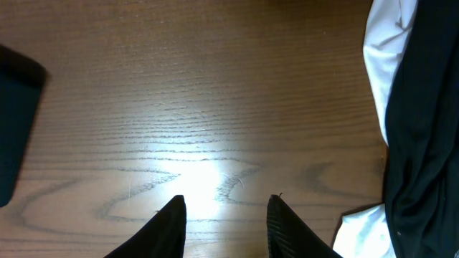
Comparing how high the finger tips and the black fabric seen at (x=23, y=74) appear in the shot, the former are lower.
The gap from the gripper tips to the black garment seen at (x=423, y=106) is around 23.0 cm.
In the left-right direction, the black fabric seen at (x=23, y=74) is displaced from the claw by 18.6 cm to the left.
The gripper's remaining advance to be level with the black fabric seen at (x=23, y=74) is 13.7 cm.
